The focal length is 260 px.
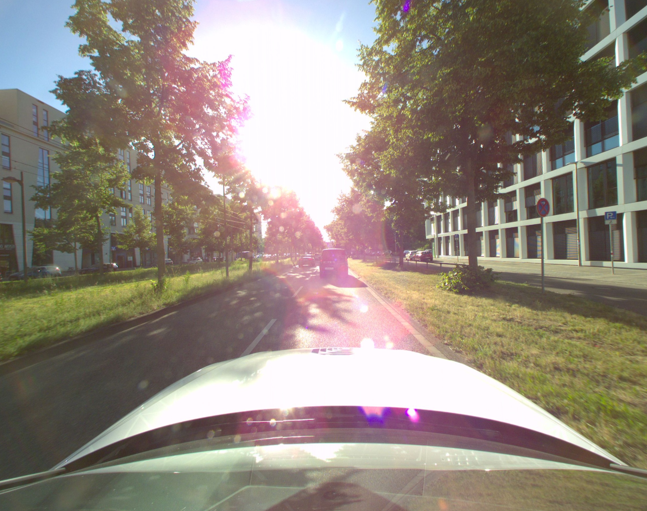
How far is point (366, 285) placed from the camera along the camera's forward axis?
11.4 m

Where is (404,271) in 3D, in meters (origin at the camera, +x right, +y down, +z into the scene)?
(5.48, 1.03, 17.10)

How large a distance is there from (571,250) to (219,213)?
39.4 metres

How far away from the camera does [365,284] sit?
12138 mm

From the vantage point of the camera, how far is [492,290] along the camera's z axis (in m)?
8.25

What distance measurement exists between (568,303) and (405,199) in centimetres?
1120

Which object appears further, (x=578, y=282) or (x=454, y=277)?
(x=578, y=282)

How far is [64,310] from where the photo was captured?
5982 millimetres

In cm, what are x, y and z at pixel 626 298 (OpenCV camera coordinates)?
(871, 123, 718)

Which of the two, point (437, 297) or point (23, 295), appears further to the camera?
point (23, 295)

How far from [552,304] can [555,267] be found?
1542cm

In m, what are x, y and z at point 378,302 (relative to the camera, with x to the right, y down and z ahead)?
(1.65, 1.38, 7.63)

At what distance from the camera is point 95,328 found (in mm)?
5113

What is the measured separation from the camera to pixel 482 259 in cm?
2896

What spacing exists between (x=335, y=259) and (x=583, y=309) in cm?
1052

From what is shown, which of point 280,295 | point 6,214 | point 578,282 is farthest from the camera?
point 6,214

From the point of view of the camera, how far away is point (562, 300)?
21.8ft

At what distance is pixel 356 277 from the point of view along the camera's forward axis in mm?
15390

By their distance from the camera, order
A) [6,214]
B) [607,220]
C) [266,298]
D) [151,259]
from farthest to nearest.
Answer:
[151,259] → [6,214] → [607,220] → [266,298]

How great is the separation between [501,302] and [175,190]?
38.2ft

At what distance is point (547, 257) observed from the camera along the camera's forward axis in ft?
66.0

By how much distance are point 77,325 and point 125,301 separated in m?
2.38

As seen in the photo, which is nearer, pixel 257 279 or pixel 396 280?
pixel 396 280
